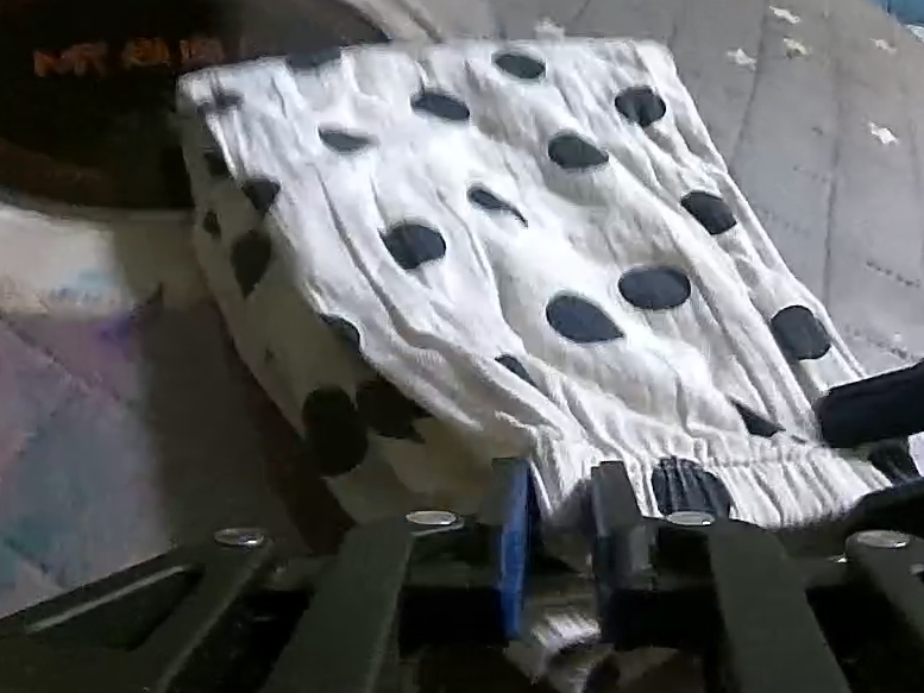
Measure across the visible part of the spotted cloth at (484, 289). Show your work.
Actual size ≈ 17.7 cm
Endpoints: (217, 297), (797, 280)
Apparent size = √((797 - 217)² + (297 - 280)²) = 580 px
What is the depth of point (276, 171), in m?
0.249
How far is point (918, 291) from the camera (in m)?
0.372
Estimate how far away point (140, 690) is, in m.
0.060
